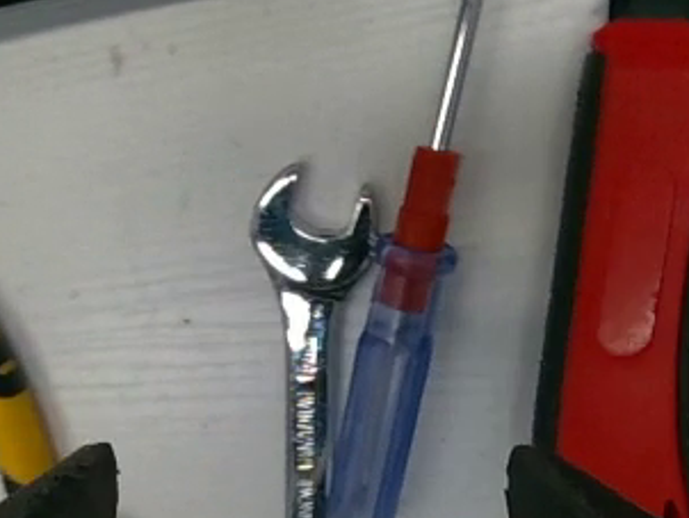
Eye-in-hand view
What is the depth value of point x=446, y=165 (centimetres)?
roughly 20 cm
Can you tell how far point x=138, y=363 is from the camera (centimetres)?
roughly 24 cm
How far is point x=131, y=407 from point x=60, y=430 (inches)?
roughly 1 in
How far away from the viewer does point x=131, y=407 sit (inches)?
roughly 10 in
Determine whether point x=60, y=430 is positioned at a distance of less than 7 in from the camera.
no
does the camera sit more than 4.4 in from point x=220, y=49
yes
